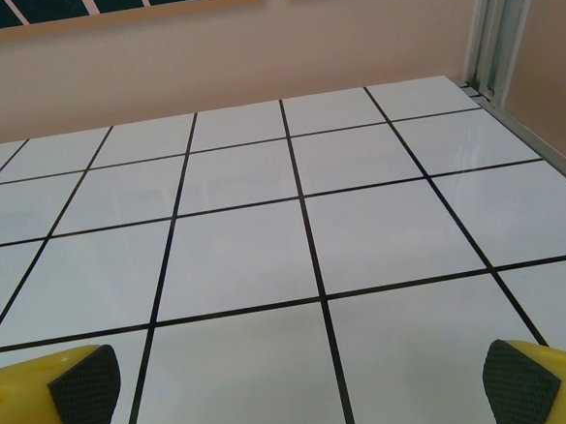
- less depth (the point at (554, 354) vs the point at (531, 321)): the point at (554, 354)
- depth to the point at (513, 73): 42.7 cm
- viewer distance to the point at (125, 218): 30.8 cm
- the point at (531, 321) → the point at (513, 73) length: 34.4 cm
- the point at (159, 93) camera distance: 46.1 cm
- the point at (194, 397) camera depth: 18.5 cm
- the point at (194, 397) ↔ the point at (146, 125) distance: 34.0 cm
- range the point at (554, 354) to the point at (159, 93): 46.7 cm
